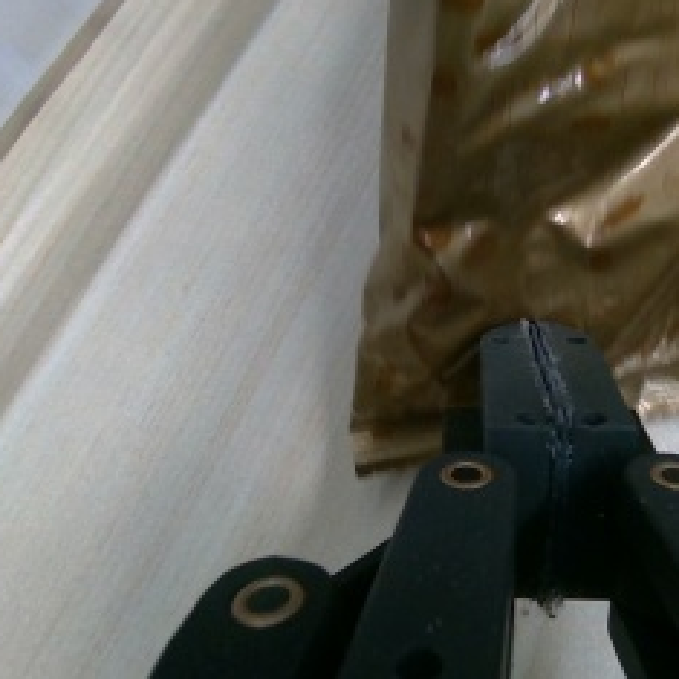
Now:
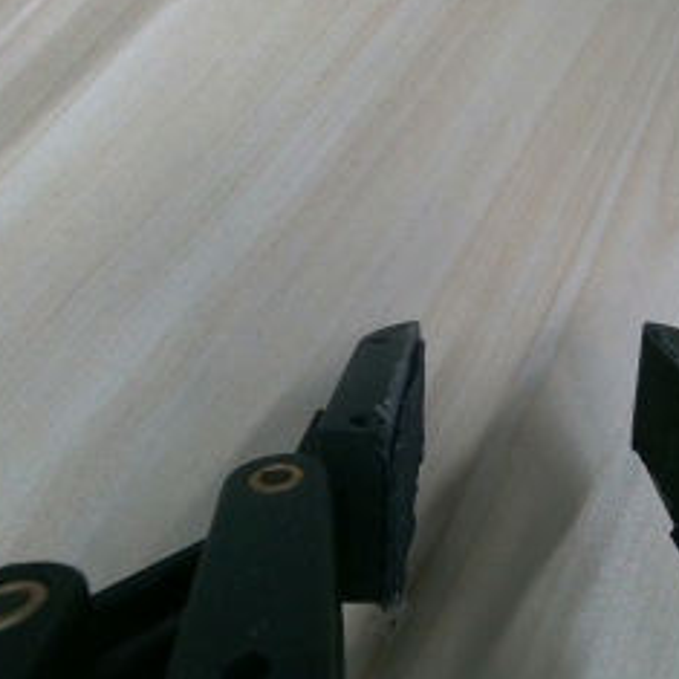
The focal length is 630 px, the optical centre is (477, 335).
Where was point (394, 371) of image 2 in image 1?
on the gripper
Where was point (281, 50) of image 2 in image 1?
[171, 396]
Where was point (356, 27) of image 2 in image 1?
[254, 349]
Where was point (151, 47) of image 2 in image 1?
[25, 422]
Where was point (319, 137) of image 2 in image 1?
[222, 502]
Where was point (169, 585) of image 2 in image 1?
on the gripper
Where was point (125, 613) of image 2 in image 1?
on the gripper
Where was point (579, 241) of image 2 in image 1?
hidden
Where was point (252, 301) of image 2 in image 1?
out of view
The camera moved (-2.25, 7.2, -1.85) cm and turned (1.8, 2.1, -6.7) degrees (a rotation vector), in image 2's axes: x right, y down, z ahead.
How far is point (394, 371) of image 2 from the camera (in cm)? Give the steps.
Match in image 1: it moves with the camera, so can't triangulate
Depth: about 8.3 cm
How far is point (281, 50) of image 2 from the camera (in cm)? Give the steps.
Match in image 1: (171, 396)
Lens distortion: small
Corrected for the turn = (171, 396) rotated by (-1.8, -2.1, 6.7) degrees = (135, 379)
Parallax in y = 379 - 50 = 329 px
Pixels from centre = 379 - 335 = 44 px
Depth = (focal length * move down - pixels from centre * move ahead) / parallax = (630 * 7.2 - 44 * (-1.85)) / 329 = (4536 - (-81.4)) / 329 = 4617.4 / 329 = 14.0 cm
